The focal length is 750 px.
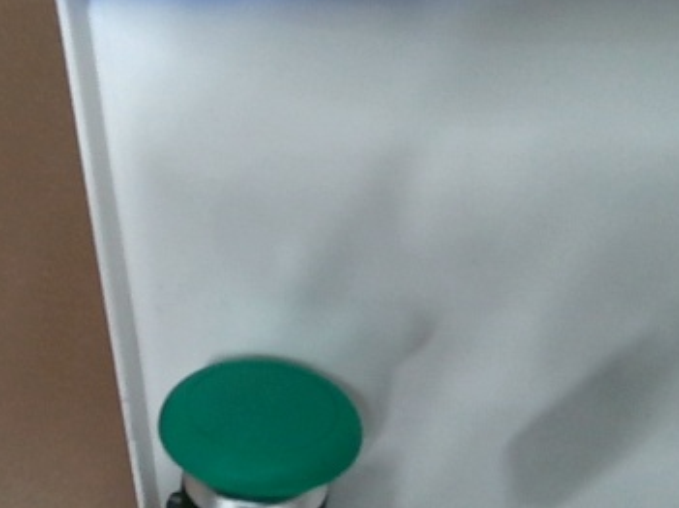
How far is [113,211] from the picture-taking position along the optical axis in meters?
0.229

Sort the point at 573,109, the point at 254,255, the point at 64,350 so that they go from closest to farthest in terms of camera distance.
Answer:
the point at 573,109 < the point at 254,255 < the point at 64,350

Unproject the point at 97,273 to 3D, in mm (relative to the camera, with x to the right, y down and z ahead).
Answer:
(-80, 6, 242)

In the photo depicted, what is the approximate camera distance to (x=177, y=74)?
216 mm

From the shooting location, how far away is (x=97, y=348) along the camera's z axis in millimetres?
252

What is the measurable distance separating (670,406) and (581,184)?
0.076 m

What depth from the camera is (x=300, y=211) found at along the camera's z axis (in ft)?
0.737

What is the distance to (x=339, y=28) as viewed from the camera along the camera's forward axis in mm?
207

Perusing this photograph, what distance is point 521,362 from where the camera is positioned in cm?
23.2

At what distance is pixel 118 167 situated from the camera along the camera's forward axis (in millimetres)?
226

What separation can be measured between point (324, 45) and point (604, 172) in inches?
3.31

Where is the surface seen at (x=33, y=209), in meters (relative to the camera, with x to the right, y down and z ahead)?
(-0.099, -0.015, 0.237)

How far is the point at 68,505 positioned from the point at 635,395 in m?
0.206

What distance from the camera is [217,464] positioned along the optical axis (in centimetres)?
14.9

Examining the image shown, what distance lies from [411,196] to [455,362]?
0.055 meters

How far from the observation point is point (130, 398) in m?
0.246

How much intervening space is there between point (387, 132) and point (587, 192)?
57 millimetres

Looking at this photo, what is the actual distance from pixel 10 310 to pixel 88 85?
0.283 feet

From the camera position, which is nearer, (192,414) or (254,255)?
(192,414)

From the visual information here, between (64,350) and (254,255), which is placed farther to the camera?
(64,350)

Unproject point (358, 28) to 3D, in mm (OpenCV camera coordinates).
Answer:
(5, -60, 207)

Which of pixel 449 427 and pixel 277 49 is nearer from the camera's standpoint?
pixel 277 49

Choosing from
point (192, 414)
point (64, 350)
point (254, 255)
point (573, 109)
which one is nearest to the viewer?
point (192, 414)
